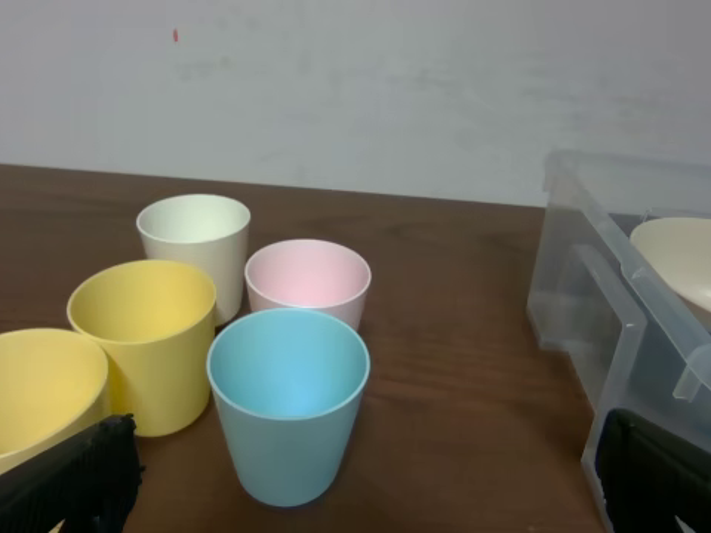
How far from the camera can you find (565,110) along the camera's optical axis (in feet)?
1.811

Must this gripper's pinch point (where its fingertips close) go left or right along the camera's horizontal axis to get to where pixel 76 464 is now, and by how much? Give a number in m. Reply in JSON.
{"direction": "left", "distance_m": 0.046}

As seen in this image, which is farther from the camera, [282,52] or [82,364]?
[282,52]

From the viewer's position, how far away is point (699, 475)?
0.065 m

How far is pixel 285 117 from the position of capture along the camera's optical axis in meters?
0.569

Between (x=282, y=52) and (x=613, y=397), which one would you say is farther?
(x=282, y=52)

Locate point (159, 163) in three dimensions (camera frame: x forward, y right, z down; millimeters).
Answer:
(603, -246, -129)

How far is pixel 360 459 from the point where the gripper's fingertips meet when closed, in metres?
0.203

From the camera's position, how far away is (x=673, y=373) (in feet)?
0.680

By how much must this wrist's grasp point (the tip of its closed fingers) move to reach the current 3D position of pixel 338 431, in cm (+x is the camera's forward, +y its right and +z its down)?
(12.5, -0.8, 4.2)

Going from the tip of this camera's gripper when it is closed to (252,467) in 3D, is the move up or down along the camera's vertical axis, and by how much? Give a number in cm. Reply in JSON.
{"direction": "down", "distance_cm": 6.2}

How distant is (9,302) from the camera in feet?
1.244

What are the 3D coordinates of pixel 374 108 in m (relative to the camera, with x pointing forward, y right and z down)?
(0.560, 0.022, -0.184)

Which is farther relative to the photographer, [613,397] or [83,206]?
[83,206]

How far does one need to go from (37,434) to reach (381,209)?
41.3cm

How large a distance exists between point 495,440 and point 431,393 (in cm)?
5.2

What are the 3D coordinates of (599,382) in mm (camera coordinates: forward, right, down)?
(304, 156, 74)

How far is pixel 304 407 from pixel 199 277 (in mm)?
99

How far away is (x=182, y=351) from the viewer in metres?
0.250

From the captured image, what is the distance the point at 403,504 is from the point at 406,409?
0.222 feet

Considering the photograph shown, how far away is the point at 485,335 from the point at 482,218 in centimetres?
22.4

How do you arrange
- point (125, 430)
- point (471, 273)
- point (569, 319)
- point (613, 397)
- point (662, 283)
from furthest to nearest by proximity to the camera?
point (471, 273) → point (569, 319) → point (613, 397) → point (662, 283) → point (125, 430)

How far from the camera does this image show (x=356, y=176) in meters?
0.604

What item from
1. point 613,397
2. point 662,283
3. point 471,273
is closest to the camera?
point 662,283

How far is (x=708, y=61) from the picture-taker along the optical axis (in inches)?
20.48

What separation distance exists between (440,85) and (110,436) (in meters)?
0.532

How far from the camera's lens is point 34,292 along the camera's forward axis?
0.393 metres
